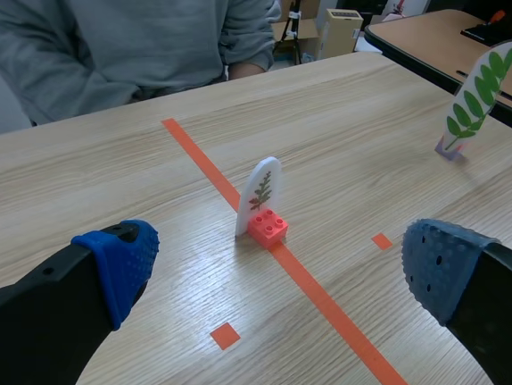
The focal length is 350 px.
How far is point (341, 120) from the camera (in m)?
0.57
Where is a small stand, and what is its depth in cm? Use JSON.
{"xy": [294, 17], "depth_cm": 171.2}
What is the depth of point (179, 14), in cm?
58.6
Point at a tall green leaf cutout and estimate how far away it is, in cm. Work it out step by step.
Location: (474, 100)
Endpoints: (463, 84), (494, 104)
Span in pixels = √((494 - 463)² + (104 - 84)²) = 37 px
Actual span ≈ 4.8 cm
Distance from the camera = focal length · actual span / span in pixels = 350 · 4.8 / 37 = 45.4 cm
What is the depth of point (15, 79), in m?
0.56
